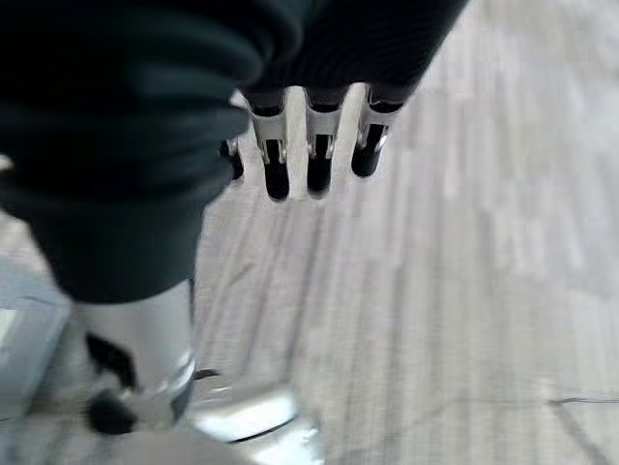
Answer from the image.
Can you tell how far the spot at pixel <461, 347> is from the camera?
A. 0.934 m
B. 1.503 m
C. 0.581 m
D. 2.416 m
C

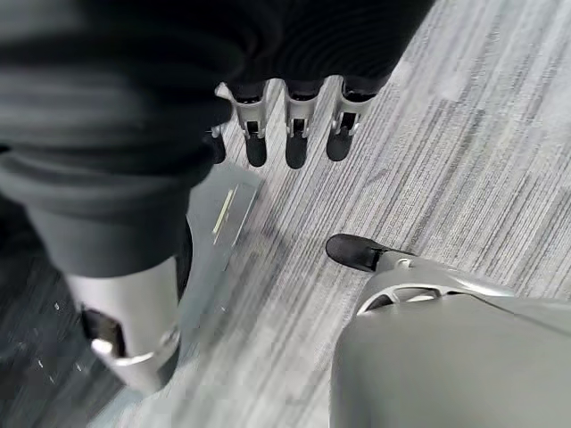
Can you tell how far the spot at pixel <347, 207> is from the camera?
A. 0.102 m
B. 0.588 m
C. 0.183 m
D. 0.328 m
B

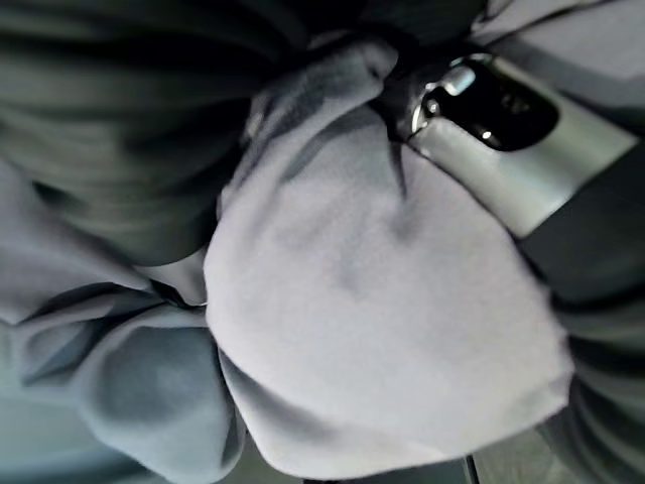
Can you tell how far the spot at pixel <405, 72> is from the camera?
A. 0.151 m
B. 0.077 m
B

